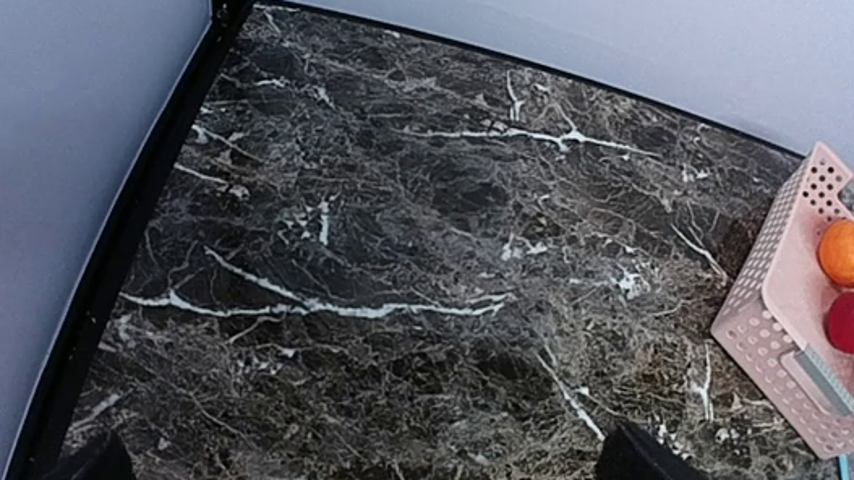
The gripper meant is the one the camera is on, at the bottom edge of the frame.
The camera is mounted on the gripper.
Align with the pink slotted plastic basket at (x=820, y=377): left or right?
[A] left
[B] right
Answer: [B]
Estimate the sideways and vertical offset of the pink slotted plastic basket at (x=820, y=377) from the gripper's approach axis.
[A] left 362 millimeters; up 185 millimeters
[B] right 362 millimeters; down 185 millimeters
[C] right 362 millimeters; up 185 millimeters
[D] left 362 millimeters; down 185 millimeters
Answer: [B]
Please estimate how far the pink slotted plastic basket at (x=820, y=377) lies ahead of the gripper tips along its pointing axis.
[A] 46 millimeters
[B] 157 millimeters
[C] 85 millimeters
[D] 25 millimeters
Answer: [B]
